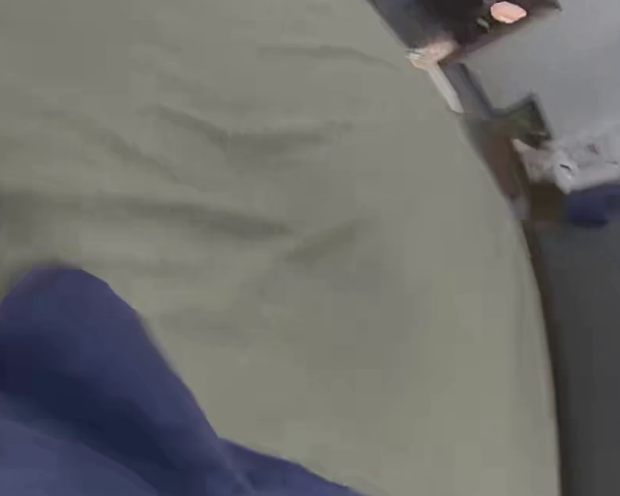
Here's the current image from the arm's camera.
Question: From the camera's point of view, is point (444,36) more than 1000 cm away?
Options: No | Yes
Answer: No

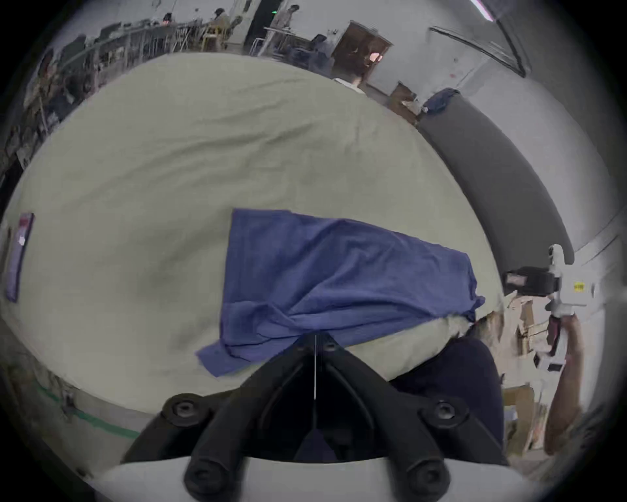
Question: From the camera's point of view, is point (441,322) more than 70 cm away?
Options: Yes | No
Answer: No

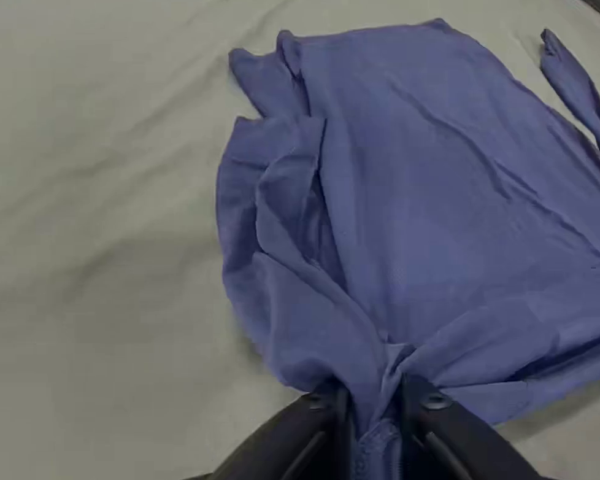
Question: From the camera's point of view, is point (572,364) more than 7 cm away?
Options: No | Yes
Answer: Yes

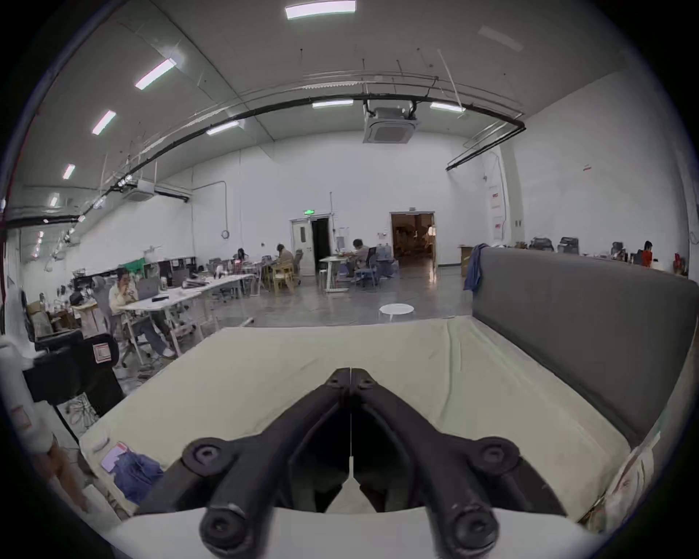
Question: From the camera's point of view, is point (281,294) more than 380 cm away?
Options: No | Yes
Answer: Yes

